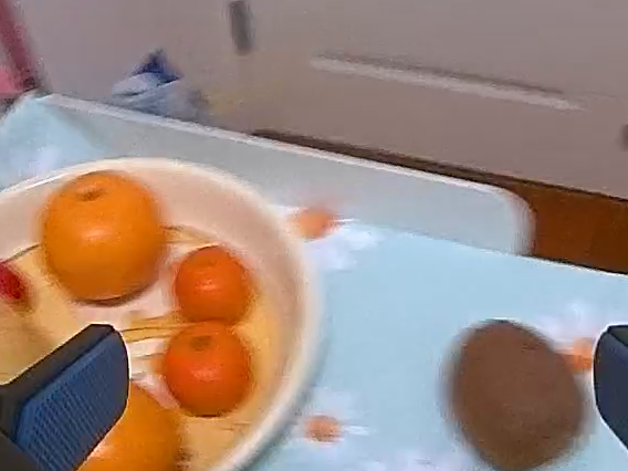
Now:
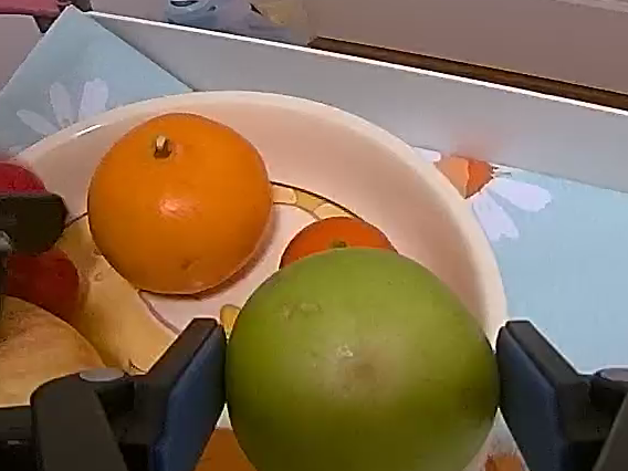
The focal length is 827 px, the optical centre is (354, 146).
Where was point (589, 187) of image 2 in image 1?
[407, 233]
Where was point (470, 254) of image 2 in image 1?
[299, 272]
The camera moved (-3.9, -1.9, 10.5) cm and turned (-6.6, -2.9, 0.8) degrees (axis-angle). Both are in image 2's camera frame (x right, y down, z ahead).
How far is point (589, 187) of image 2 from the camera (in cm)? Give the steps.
In image 1: (407, 233)
Lens distortion: too large to triangulate
Depth ≈ 29.0 cm
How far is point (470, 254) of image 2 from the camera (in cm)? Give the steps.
In image 1: (299, 272)
Lens distortion: small
Without the rotation = (299, 272) rotated by (6.6, 2.9, -0.8) degrees = (342, 176)
Parallax in x = 342 − 470 = -128 px
Pixels from centre = 342 − 354 = -12 px
Depth = (focal length × move right − pixels from centre × move ahead) / parallax = (827 × (-3.9) − (-12) × 10.5) / (-128) = (-3225.3 − (-126)) / (-128) = -3099.3 / (-128) = 24.2 cm
